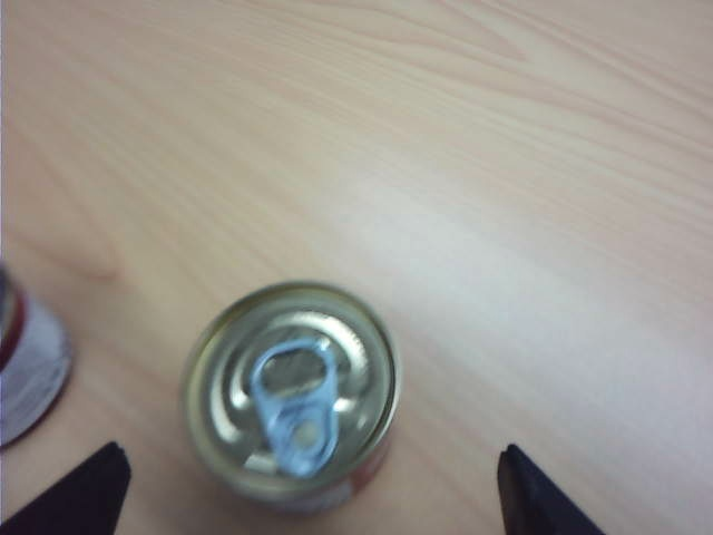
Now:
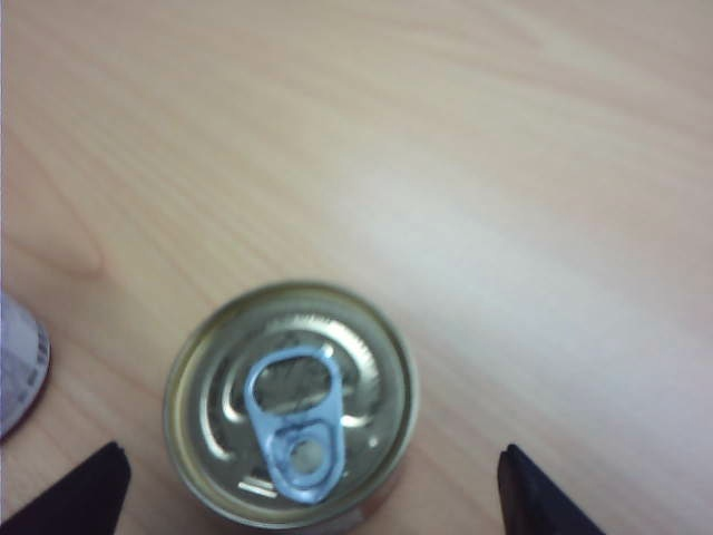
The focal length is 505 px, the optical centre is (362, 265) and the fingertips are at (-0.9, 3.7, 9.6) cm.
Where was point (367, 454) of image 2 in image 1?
[356, 432]
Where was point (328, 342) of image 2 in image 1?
[324, 336]
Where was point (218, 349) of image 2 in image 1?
[228, 343]
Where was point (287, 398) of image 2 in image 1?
[289, 384]
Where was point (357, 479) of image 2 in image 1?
[346, 455]
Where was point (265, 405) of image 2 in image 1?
[270, 390]
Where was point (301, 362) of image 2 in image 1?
[301, 353]
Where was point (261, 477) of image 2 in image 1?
[265, 454]
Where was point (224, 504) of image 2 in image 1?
[234, 477]
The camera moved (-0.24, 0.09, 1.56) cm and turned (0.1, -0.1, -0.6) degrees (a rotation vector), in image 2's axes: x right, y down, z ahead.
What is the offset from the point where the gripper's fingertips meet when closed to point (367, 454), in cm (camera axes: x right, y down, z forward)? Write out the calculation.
Match in image 1: (356, 432)
Lens distortion: small
Corrected for the turn = (356, 432) rotated by (-0.1, 0.1, 0.6) degrees = (355, 433)
Disparity in y = 433 - 454 = -21 px
Pixels from centre = 433 - 265 = 168 px
Depth = (focal length · move down - pixels from centre · move ahead) / disparity = (505 · 0.09 - 168 · 1.56) / (-21) = (45.45 - 262.08) / (-21) = -216.63 / (-21) = 10.3 cm
Right of the camera = (x - centre x) · depth / focal length = (367 - 362) · 10.3 / 505 = 0.1 cm
Down from the camera = (y - centre y) · depth / focal length = (454 - 265) · 10.3 / 505 = 3.9 cm
Offset = (right, down, depth) - fingertips = (0.1, 3.9, 10.3) - (-0.9, 3.7, 9.6) = (1.0, 0.2, 0.7) cm
Between the fingers? maybe
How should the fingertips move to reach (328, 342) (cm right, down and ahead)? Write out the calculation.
Match in image 1: (324, 336)
Lens distortion: small
Corrected for the turn = (324, 336) rotated by (-0.1, 0.1, 0.6) degrees = (324, 336)
Disparity in y = 336 - 342 = -6 px, too small to triangulate
Depth by eye ≈ 12.1 cm
Right of the camera = (x - centre x) · depth / focal length = (328 - 362) · 12.1 / 505 = -0.8 cm
Down from the camera = (y - centre y) · depth / focal length = (342 - 265) · 12.1 / 505 = 1.8 cm
Offset = (right, down, depth) - fingertips = (-0.8, 1.8, 12.1) - (-0.9, 3.7, 9.6) = (0.1, -1.9, 2.5) cm
Between the fingers? no
